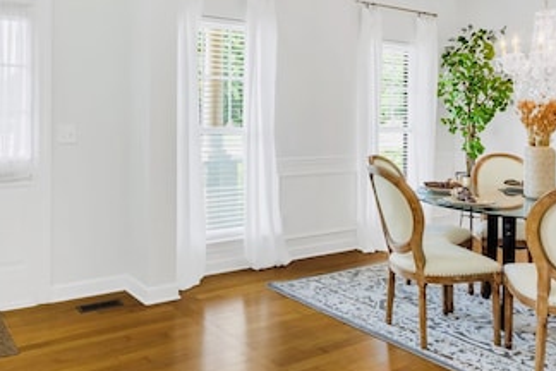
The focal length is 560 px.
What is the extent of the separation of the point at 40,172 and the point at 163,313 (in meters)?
1.30

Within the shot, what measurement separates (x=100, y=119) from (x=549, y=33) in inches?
132

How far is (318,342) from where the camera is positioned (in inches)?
138

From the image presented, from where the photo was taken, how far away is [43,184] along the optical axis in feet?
12.6

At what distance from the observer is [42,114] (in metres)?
3.76

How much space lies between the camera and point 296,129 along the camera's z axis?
525cm

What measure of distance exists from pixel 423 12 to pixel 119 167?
378 cm

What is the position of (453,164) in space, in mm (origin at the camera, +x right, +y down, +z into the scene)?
(2003, -274, 6646)

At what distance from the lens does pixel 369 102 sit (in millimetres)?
5644

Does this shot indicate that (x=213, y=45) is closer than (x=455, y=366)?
No

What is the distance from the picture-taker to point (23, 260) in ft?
12.6

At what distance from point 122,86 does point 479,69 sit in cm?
300

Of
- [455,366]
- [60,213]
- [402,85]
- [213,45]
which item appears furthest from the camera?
[402,85]

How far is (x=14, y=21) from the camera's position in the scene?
11.8 feet

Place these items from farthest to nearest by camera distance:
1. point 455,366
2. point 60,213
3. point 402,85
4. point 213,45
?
1. point 402,85
2. point 213,45
3. point 60,213
4. point 455,366

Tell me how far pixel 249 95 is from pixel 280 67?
49 centimetres

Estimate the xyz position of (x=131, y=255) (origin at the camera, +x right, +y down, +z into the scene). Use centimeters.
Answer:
(-112, 51, 425)

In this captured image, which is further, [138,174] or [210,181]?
[210,181]

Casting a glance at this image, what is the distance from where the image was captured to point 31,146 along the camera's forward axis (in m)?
3.76

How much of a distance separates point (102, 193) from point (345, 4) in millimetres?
3022

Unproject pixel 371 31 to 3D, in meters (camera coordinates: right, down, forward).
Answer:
(0.93, -1.54, 5.55)

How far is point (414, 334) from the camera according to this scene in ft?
12.0

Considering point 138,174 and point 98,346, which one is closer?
point 98,346
